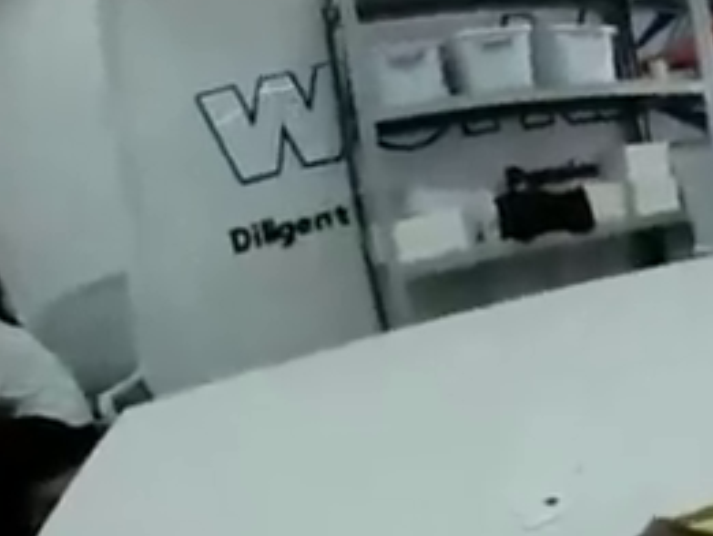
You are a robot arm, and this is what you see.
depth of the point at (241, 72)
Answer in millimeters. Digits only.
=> 2457
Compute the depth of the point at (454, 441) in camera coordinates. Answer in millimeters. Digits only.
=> 486
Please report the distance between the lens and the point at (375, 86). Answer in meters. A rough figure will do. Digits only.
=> 2.01
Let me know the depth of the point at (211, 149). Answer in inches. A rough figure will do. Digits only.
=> 97
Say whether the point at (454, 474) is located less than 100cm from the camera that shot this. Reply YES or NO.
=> YES
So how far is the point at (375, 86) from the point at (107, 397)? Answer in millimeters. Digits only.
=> 1340
